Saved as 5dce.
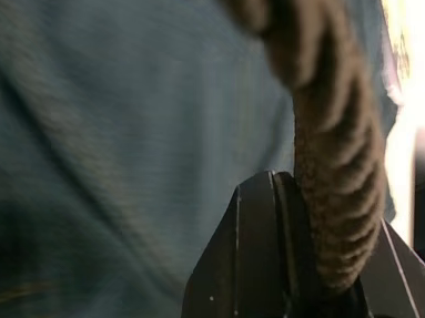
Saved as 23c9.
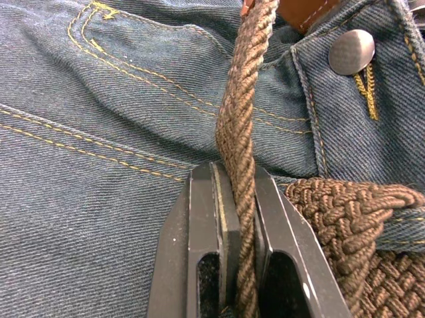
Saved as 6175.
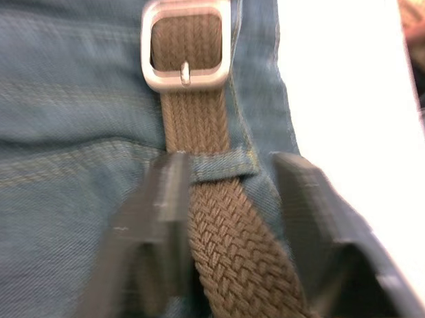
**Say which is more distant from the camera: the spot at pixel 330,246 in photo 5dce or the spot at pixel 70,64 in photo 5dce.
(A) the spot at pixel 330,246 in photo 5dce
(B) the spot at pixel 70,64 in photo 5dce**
B

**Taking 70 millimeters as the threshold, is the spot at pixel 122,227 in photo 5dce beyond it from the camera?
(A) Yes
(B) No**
A

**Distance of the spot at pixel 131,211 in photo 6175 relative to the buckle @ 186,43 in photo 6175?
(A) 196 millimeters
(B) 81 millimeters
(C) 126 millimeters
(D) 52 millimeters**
B

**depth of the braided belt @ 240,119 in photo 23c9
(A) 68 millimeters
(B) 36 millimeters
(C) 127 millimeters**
A

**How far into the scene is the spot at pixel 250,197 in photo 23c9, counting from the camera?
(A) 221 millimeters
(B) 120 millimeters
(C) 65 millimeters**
C

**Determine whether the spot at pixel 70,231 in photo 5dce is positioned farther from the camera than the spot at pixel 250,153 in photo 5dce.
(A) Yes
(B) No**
B

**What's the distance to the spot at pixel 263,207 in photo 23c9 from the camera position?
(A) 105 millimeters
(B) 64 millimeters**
B

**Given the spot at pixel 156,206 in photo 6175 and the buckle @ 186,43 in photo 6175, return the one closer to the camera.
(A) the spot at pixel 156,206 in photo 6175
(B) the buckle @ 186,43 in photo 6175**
A

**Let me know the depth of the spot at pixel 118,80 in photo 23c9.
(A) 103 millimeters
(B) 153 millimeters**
A

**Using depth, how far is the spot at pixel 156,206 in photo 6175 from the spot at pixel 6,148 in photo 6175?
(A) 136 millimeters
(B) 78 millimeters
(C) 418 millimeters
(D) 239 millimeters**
B

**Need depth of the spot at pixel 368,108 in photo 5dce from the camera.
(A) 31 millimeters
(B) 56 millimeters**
B

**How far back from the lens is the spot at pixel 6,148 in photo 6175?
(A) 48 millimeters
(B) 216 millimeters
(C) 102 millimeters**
C

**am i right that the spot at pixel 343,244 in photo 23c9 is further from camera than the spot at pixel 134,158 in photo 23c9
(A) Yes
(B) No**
B

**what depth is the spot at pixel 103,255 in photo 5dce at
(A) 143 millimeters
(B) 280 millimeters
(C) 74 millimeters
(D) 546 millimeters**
A

